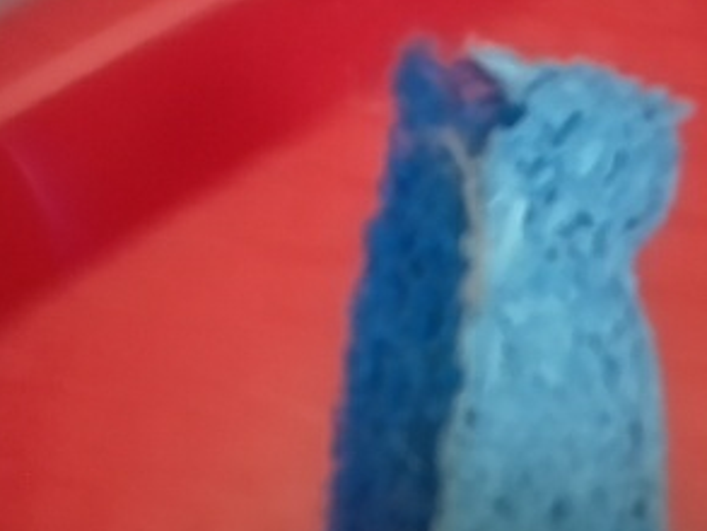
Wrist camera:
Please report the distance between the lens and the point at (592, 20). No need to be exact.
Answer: 4in
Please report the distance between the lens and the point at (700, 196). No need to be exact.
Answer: 4in
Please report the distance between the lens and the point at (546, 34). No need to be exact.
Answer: 4in
